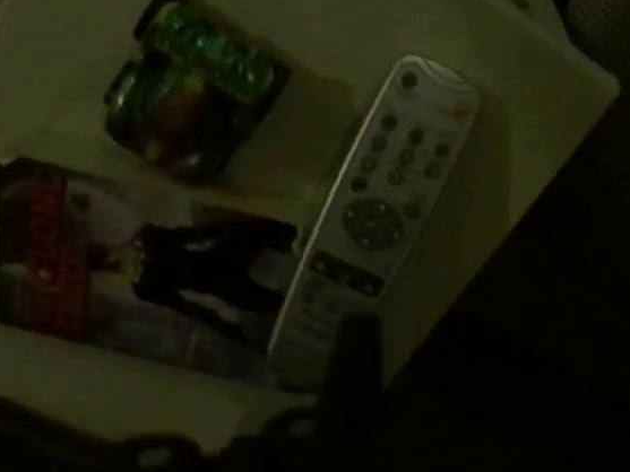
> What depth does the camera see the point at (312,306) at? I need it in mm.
about 406 millimetres
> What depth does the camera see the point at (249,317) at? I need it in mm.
about 443 millimetres
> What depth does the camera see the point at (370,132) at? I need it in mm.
about 380 millimetres
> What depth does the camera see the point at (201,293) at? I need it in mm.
about 440 millimetres
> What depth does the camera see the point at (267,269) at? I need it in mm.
about 427 millimetres
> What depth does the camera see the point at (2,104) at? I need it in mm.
about 435 millimetres
